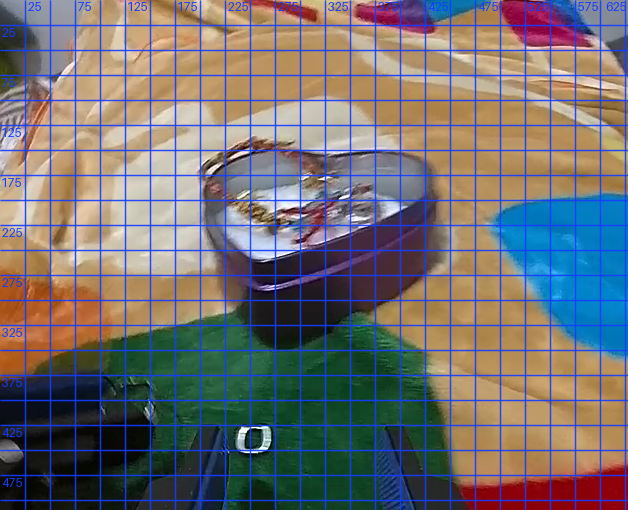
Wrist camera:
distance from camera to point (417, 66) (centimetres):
32.4
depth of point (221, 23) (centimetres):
56.0
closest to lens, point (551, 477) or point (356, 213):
point (551, 477)
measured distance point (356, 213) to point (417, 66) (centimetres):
18.7
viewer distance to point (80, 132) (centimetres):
33.8
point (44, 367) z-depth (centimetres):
16.8
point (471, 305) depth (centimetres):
17.4
